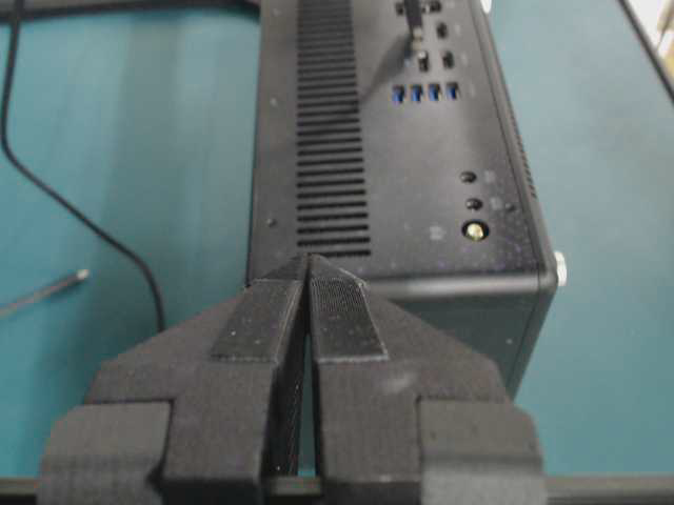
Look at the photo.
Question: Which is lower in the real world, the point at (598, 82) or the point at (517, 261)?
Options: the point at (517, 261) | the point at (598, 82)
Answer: the point at (598, 82)

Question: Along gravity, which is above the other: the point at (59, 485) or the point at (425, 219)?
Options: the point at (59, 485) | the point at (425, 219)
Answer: the point at (59, 485)

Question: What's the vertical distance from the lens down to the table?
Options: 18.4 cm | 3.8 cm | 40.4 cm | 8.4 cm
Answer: 40.4 cm

